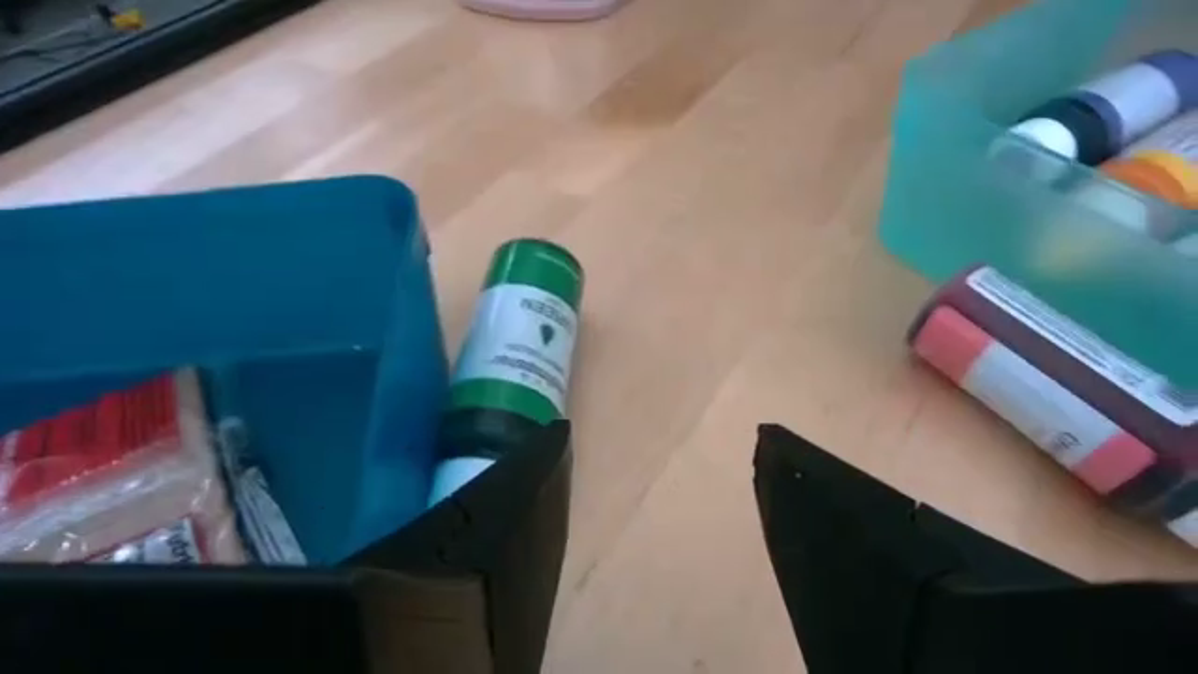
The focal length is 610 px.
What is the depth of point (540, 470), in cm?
8.3
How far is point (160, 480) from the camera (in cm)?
17.3
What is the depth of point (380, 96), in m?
0.339
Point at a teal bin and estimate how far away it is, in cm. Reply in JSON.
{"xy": [970, 214], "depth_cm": 20.6}
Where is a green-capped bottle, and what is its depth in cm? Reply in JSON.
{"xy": [510, 384], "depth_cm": 17.2}
